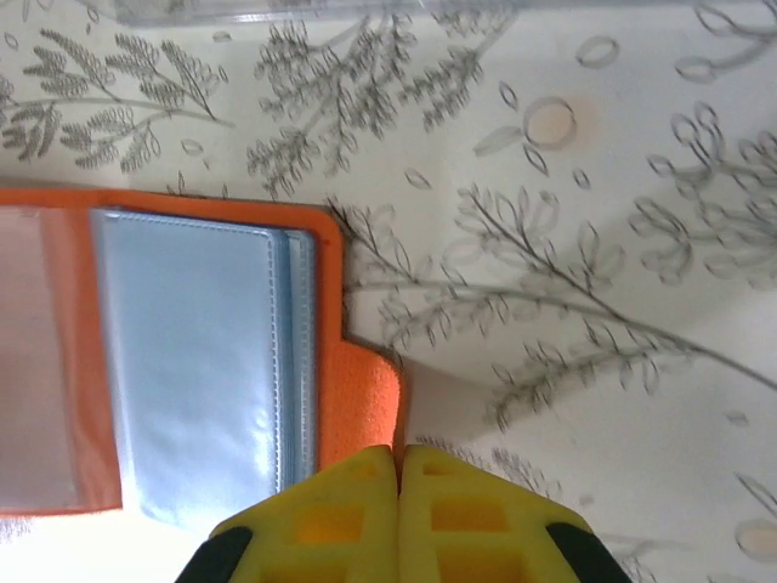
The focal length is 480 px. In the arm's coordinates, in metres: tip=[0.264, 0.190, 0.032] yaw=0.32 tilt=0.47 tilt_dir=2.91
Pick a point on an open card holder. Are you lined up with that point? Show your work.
Open card holder: pixel (194, 364)
Where the gripper would land: (431, 425)
Gap right in the picture ≈ -0.062 m
Gap up in the picture ≈ 0.011 m
Picture right, in the arm's axes = (cos(yaw), sin(yaw)) = (cos(0.32), sin(0.32)) = (0.949, 0.315)
Picture up, in the arm's axes = (-sin(yaw), cos(yaw)) = (-0.315, 0.949)
Move = gap right × picture right + gap up × picture up = -0.062 × (0.949, 0.315) + 0.011 × (-0.315, 0.949) = (-0.062, -0.009) m
Goal = tip + move = (0.264, 0.190) + (-0.062, -0.009) = (0.202, 0.181) m
Distance to move = √((-0.062)² + (-0.009)²) = 0.063 m
Lined up (within 0.02 m)? 0.063 ≥ 0.02, so no
